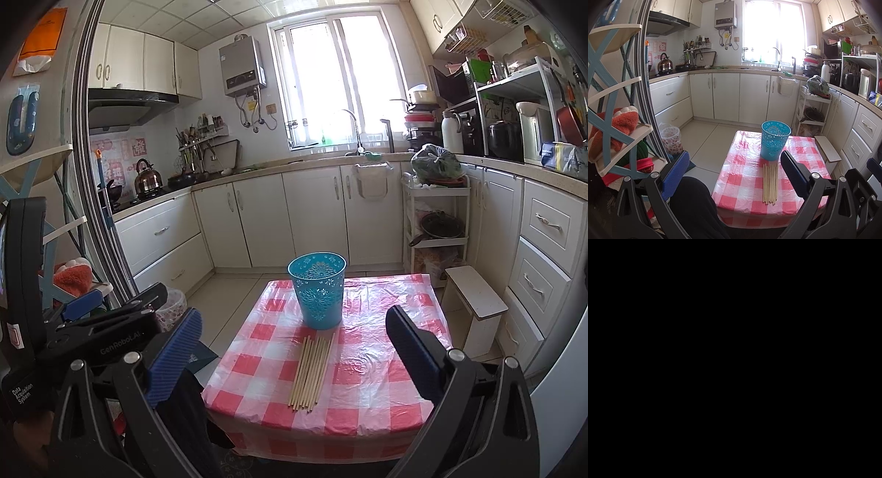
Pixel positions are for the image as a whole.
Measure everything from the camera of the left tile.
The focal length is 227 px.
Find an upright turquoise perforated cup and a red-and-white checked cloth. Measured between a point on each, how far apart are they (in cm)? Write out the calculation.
Upright turquoise perforated cup: pixel (319, 291), depth ~ 47.5 cm
Red-and-white checked cloth: pixel (372, 368), depth ~ 39.2 cm
Difference across the image ~ 18.4 cm
Depth difference = 47.5 - 39.2 = 8.3 cm
Distance = sqrt(difference across the image**2 + depth difference**2) = sqrt(18.4**2 + 8.3**2) = 20.2 cm
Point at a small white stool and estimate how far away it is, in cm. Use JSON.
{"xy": [475, 294], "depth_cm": 69.5}
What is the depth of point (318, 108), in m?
1.689
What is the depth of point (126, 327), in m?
0.097
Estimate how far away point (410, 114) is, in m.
1.216
